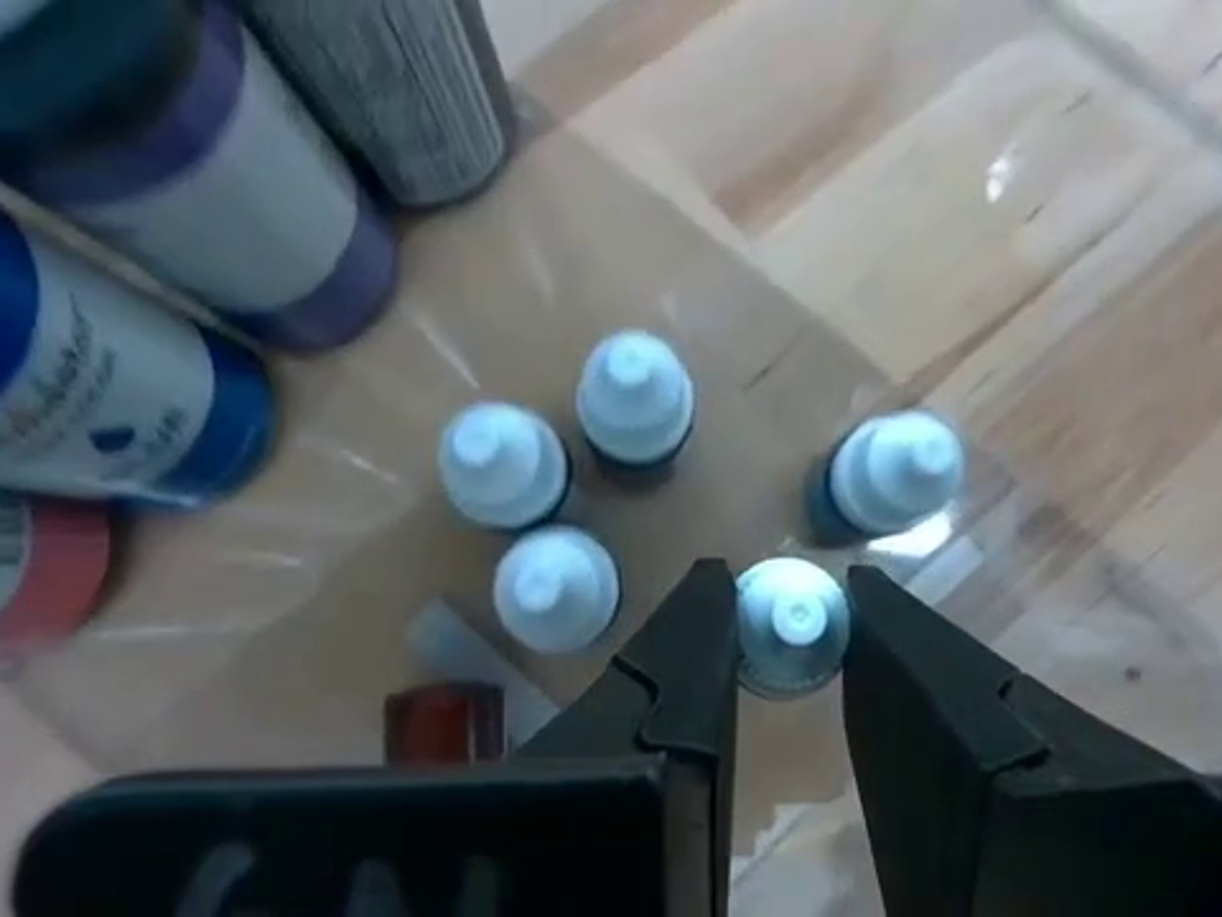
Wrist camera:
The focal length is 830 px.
How far away from the viewer does the small white-capped bottle at pixel (505, 457) sit (inches)? A rough figure will do. Tell me briefly. Approximately 4 inches.
